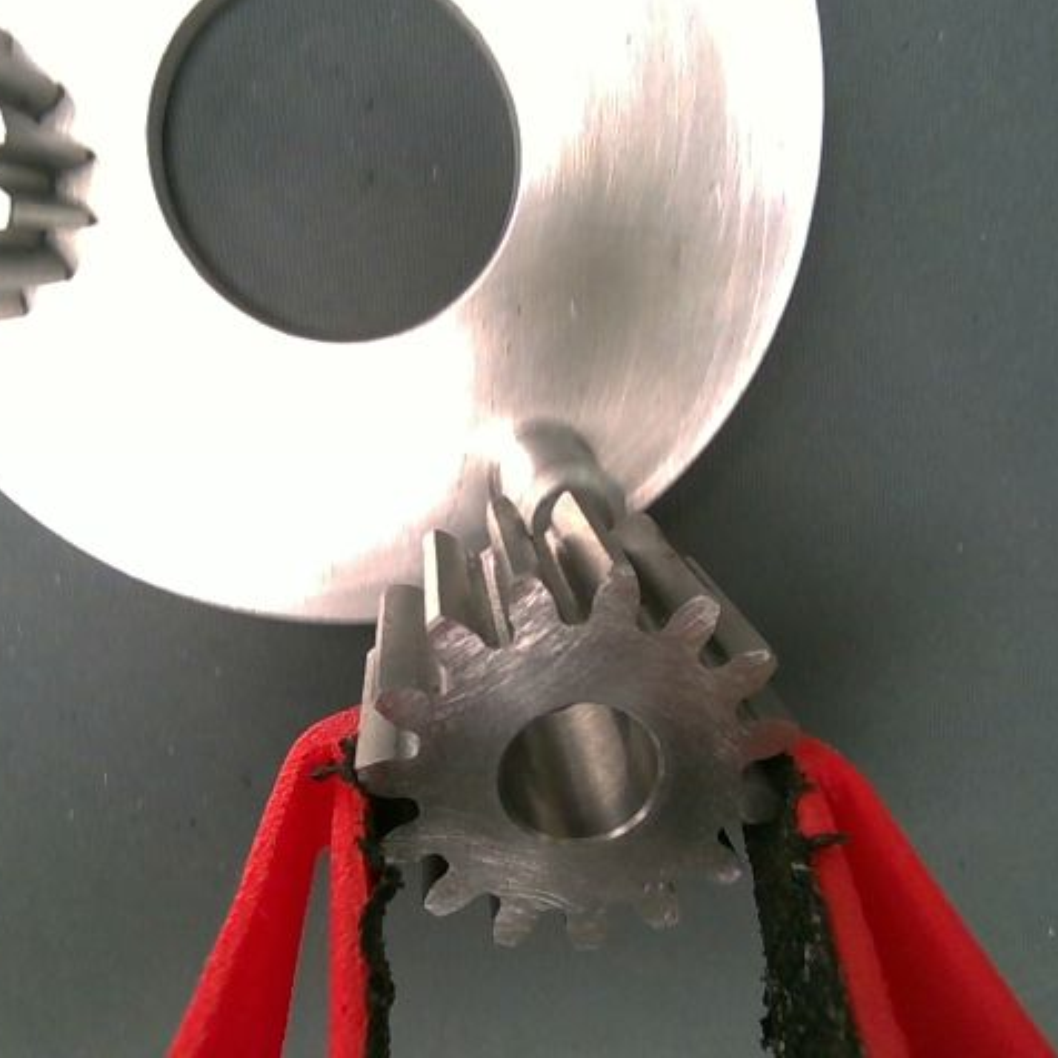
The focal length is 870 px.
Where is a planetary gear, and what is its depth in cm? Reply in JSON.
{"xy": [581, 785], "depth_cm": 8.7}
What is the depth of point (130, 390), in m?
0.127
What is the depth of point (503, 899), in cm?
8.7
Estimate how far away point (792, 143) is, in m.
0.126
